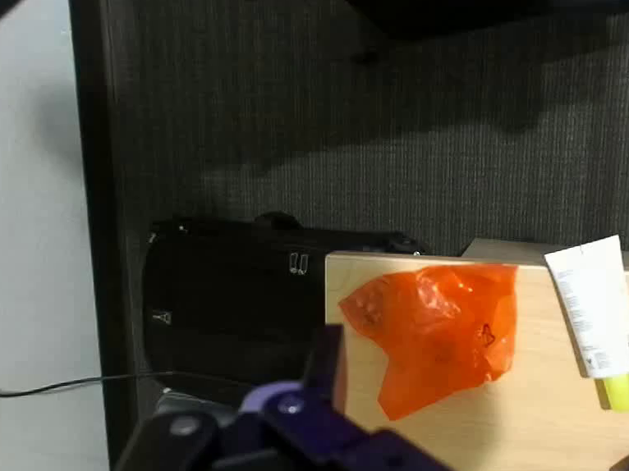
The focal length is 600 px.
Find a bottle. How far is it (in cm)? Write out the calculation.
Pixel: (598, 313)
Opposite edges: (581, 246), (626, 411)
Size in the image = √((626 - 581)² + (411 - 246)²) = 171 px
Real size ≈ 12.6 cm
Depth = focal length × real size / size in the image = 600 × 12.6 / 171 = 44.2 cm
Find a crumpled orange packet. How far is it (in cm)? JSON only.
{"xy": [437, 330], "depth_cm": 46.6}
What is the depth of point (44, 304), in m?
1.221
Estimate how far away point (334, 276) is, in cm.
49.8
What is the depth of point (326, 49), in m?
1.214
